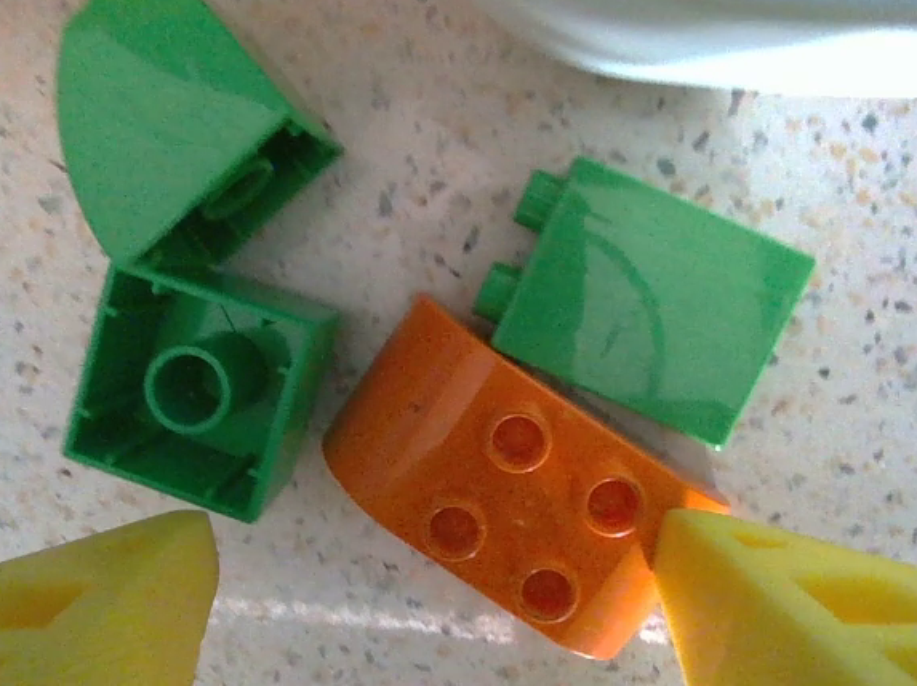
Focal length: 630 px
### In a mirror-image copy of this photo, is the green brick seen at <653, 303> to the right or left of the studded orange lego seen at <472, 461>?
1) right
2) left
2)

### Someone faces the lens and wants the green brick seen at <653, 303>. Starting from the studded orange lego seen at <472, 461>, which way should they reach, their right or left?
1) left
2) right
1)

